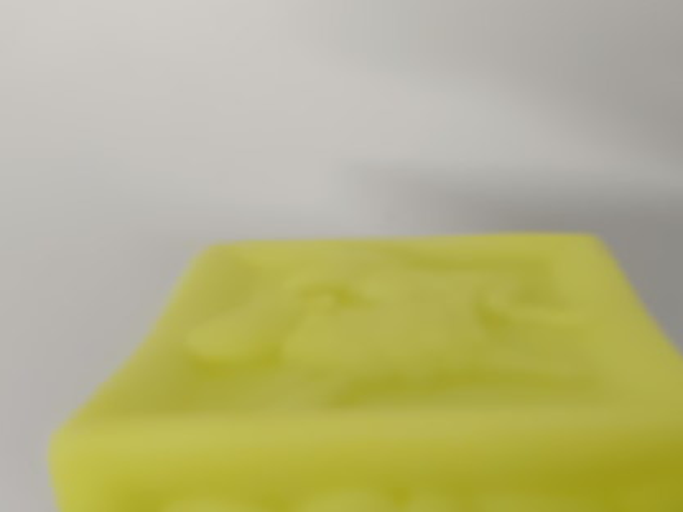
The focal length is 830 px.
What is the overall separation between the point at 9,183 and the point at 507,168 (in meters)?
0.106

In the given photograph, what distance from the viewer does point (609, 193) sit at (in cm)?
17.4

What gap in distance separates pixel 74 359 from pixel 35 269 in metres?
0.022

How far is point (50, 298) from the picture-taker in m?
0.191

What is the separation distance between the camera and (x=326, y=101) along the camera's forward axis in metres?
0.173

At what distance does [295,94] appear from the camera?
17.3 centimetres

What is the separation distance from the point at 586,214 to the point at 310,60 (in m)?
0.067

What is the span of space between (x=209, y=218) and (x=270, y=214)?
0.52 inches

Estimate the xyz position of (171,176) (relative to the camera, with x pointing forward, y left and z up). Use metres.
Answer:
(0.181, 0.036, 0.017)

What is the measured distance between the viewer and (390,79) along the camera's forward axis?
171mm

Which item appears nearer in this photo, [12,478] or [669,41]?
[669,41]

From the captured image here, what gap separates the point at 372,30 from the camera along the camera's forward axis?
0.168 m

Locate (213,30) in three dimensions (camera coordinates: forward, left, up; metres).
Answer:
(0.171, 0.026, 0.046)

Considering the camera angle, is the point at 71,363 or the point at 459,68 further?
the point at 71,363

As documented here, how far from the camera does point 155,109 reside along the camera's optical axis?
0.579 ft

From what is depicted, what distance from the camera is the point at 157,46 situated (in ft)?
0.567

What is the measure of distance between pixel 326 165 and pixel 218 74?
29 mm

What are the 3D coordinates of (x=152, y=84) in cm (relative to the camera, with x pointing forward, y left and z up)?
(17.5, 3.9, 3.5)

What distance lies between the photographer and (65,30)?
173 millimetres

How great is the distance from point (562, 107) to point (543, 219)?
0.024 meters
